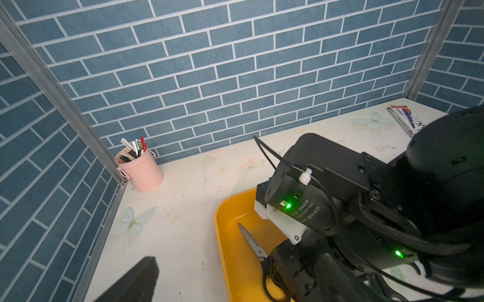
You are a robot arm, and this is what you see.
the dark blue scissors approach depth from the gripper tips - 181 mm
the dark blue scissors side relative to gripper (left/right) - right
